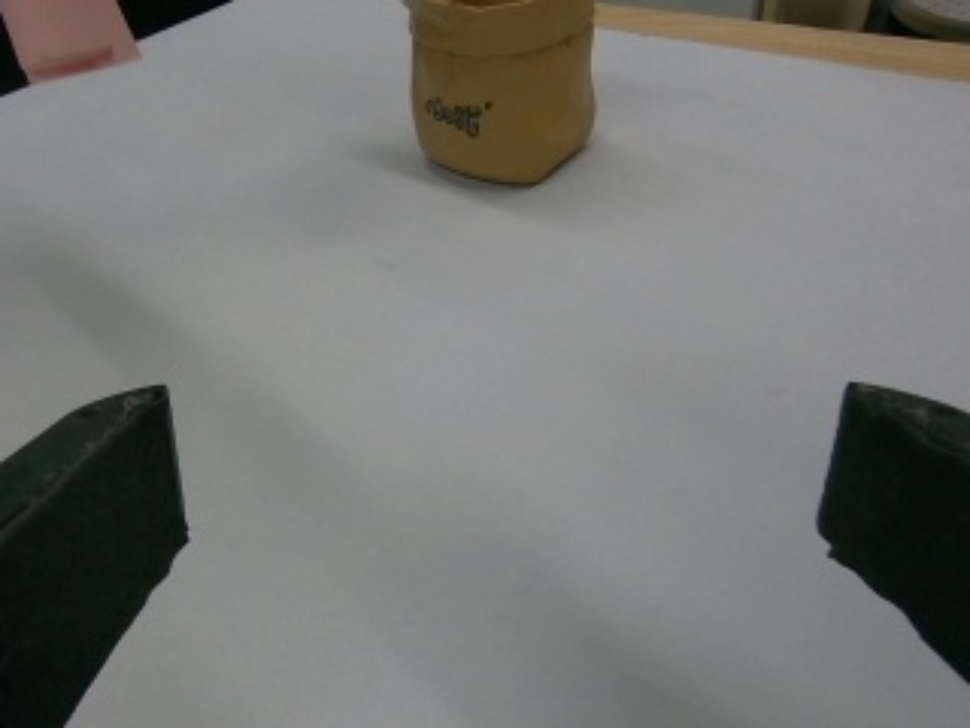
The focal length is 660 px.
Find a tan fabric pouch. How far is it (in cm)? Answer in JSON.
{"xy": [504, 98], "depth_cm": 26.7}
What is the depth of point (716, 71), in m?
0.348
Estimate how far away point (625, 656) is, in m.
0.146
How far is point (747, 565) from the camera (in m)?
0.156
